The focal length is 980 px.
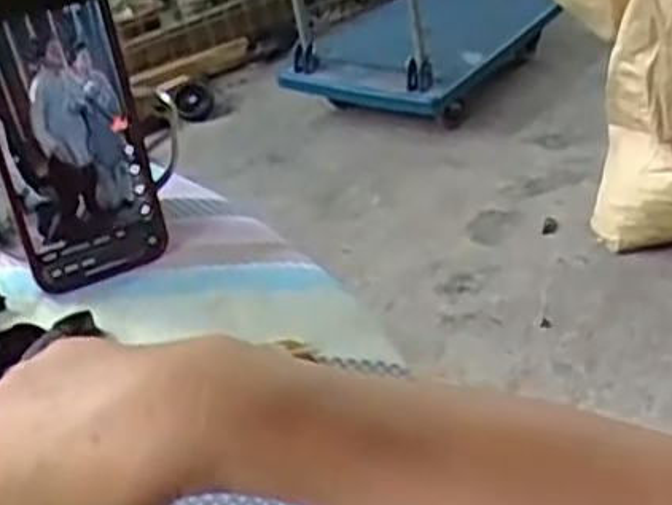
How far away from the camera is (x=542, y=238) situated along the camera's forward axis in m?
2.005

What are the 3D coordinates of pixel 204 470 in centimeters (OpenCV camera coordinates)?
(-3.9, 6.5, 29.2)

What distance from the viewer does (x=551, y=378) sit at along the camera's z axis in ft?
5.454

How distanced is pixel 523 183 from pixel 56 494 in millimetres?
2037

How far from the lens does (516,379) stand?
66.73 inches

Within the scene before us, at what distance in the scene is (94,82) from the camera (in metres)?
0.517

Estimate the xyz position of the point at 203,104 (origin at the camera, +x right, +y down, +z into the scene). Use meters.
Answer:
(-0.387, -0.431, 2.843)

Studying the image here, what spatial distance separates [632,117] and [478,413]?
69.29 inches

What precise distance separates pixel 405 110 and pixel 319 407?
213.3cm

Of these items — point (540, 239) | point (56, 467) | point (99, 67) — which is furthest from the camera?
point (540, 239)

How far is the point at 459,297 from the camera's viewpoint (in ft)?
6.181

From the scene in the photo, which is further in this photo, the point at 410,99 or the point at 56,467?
the point at 410,99

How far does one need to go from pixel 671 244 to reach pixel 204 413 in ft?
6.075

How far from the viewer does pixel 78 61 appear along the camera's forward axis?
1.675 feet

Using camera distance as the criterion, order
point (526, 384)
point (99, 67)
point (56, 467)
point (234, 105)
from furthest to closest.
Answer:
point (234, 105) → point (526, 384) → point (99, 67) → point (56, 467)

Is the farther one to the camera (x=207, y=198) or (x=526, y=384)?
(x=526, y=384)

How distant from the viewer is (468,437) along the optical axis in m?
0.316

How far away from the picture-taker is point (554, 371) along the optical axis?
1.663 metres

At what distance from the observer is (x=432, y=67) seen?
8.039 ft

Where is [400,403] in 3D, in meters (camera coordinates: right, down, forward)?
(0.021, 0.048, 0.315)

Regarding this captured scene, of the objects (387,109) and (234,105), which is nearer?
(387,109)

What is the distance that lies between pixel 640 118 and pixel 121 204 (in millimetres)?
1611

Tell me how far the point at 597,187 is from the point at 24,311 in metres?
1.772
